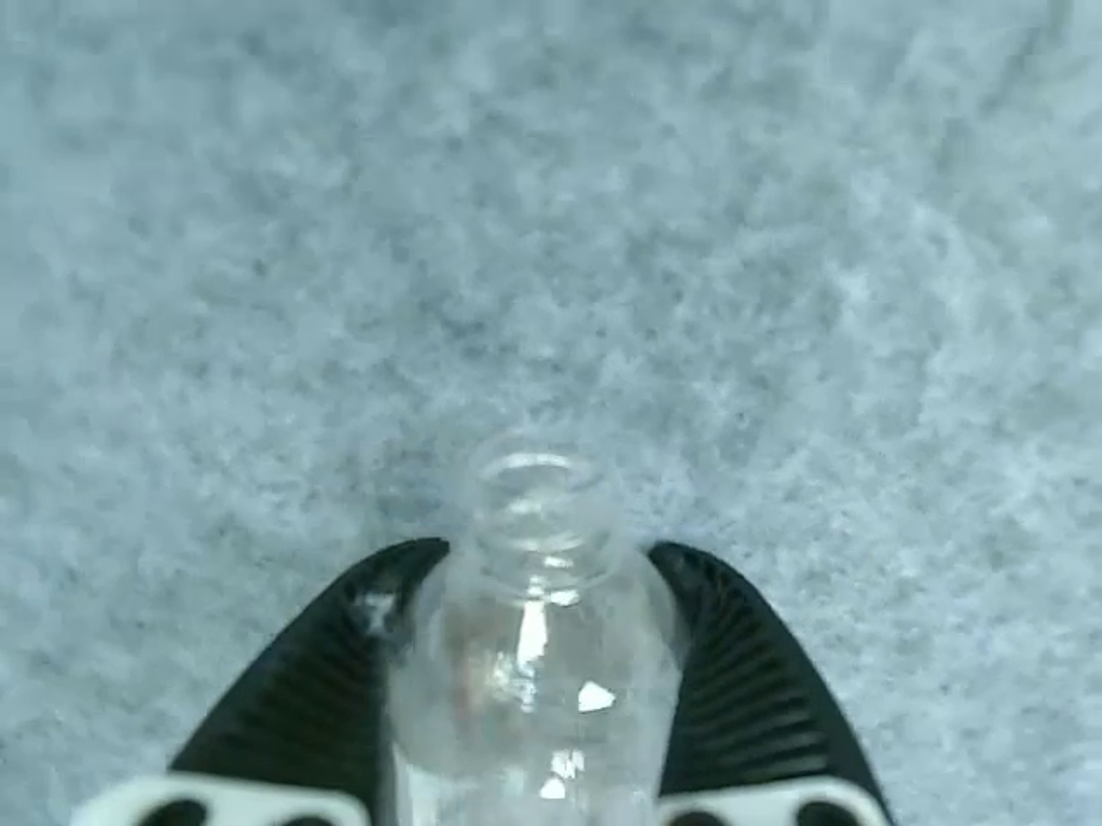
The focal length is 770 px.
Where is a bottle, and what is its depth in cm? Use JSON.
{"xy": [538, 670], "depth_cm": 10.5}
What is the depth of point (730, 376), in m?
0.101
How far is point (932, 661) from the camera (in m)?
0.120
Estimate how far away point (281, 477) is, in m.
0.118
